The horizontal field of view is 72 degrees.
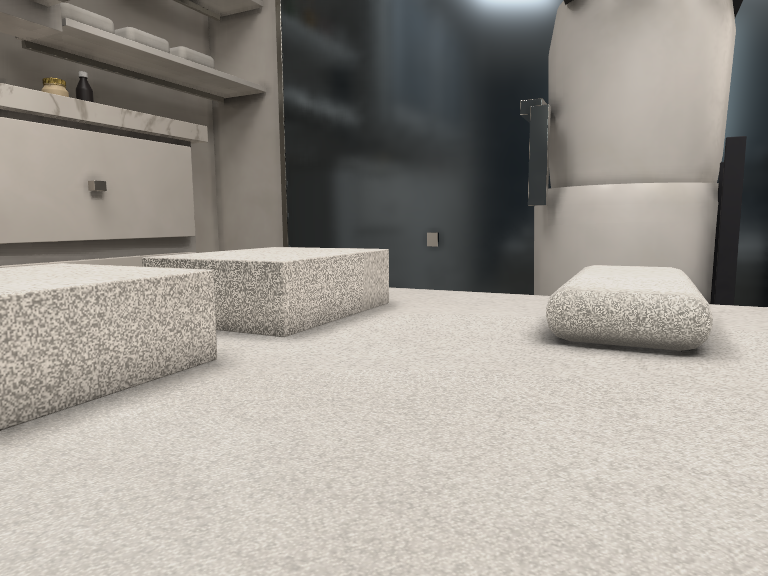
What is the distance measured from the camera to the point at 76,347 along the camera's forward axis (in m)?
0.436

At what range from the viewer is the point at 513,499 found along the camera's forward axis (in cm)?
28.7

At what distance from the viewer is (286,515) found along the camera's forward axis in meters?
0.273

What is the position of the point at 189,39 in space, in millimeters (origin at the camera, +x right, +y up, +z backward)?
(-968, 1236, -2625)

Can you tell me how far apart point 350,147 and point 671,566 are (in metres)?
2.340

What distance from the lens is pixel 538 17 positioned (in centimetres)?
200.7

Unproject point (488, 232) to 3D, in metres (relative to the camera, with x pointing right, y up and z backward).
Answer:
(0.433, 0.230, -2.188)

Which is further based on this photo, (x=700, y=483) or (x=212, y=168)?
(x=212, y=168)

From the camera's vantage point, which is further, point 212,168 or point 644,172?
point 212,168

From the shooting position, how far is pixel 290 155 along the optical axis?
257.3cm

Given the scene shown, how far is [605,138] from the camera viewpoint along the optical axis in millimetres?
1377

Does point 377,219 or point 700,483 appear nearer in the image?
point 700,483

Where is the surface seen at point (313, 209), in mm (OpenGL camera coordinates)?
(-341, 380, -2551)

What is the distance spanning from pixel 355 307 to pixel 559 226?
832 millimetres

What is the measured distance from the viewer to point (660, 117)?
131.9cm

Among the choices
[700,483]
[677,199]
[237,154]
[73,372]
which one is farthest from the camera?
[237,154]

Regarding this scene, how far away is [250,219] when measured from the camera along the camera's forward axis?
2.758 meters

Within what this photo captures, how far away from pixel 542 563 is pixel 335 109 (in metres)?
2.414

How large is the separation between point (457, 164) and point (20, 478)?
2.067 m

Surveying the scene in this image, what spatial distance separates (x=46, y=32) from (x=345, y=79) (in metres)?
1.165

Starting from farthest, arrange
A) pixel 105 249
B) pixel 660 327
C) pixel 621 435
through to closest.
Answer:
pixel 105 249, pixel 660 327, pixel 621 435

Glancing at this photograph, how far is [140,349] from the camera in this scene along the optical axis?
0.492 metres

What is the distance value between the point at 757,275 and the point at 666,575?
6.420ft
